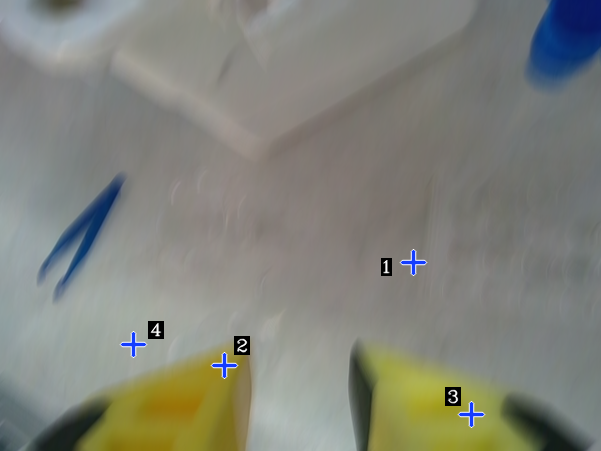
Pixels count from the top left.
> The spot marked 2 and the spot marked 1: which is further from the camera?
the spot marked 1
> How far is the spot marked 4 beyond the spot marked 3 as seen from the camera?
8.8 inches
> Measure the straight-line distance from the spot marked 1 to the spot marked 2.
7.3 inches
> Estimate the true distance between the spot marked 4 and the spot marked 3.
10.9 inches
